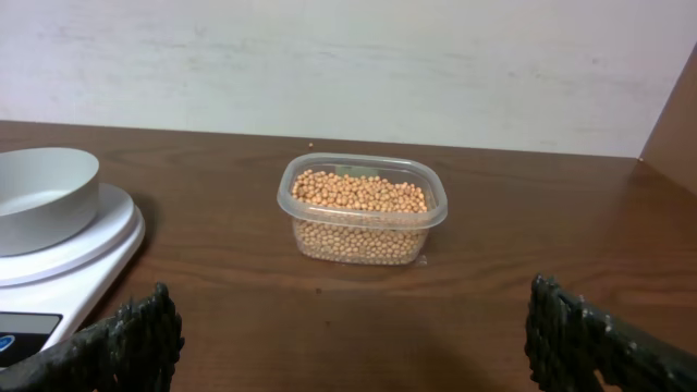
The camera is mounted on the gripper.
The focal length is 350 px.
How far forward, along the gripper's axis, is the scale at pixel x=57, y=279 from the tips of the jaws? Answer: 15.4 centimeters.
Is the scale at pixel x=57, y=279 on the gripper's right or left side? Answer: Left.
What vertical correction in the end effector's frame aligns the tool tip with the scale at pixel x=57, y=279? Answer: Down 10.8 centimeters.
